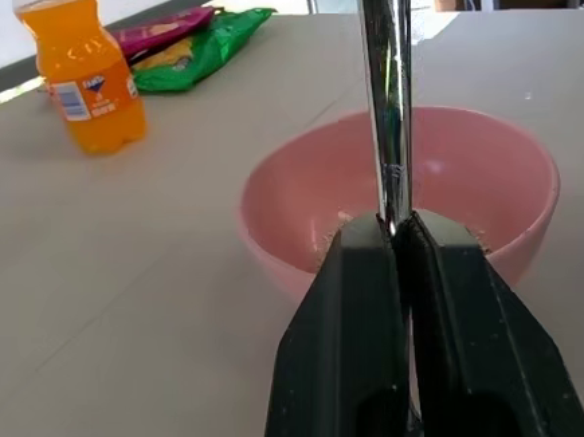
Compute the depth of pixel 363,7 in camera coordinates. 87 mm
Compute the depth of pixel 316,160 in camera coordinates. 268 mm
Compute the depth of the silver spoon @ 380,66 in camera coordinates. 85 mm
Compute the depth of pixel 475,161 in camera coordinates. 239 mm
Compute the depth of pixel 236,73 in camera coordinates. 548 mm
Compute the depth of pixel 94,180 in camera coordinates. 405 mm
